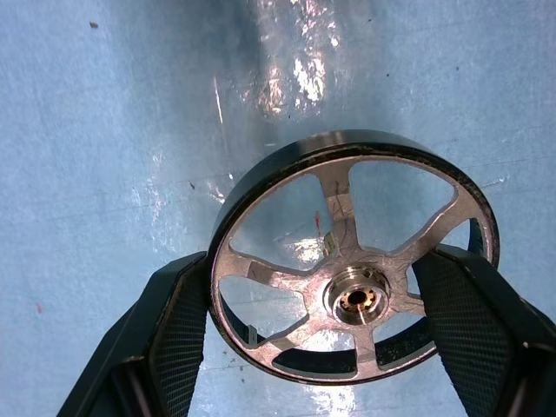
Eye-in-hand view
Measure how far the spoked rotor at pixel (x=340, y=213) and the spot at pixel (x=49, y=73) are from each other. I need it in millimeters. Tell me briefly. I'd say 140 millimeters.
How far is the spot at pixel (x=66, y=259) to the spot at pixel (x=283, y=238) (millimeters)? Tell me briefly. My estimate is 103 millimeters.
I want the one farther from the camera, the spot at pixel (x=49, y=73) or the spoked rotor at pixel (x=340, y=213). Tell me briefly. The spot at pixel (x=49, y=73) lies farther out.
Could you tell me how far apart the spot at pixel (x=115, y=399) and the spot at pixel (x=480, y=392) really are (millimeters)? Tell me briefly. Looks like 72 millimeters.
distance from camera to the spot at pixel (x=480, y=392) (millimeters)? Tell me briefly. Its depth is about 70 millimeters.
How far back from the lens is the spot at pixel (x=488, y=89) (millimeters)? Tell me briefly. It's roughly 138 millimeters from the lens.
